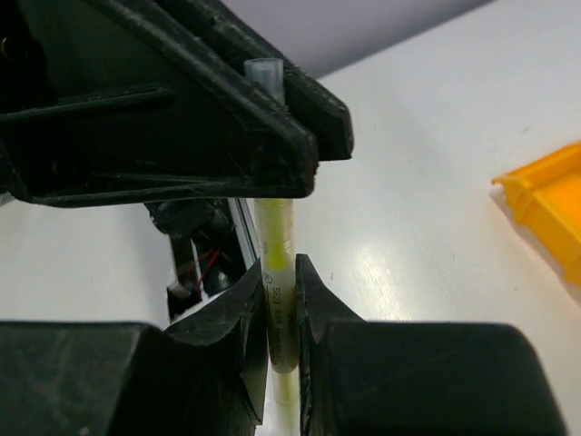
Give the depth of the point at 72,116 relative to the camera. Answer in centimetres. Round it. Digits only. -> 9
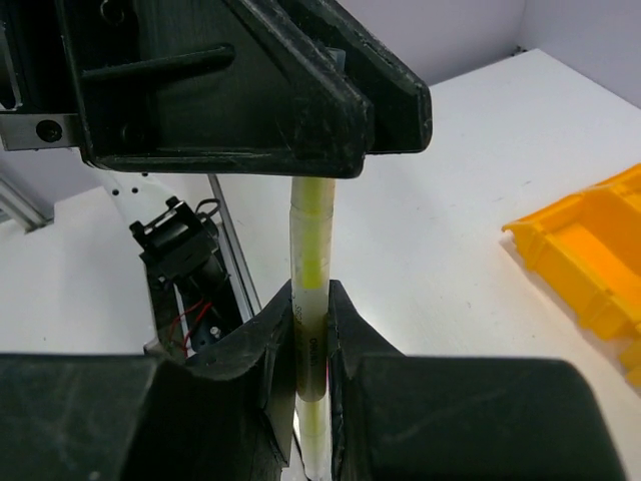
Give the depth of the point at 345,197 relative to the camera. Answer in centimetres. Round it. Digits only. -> 62
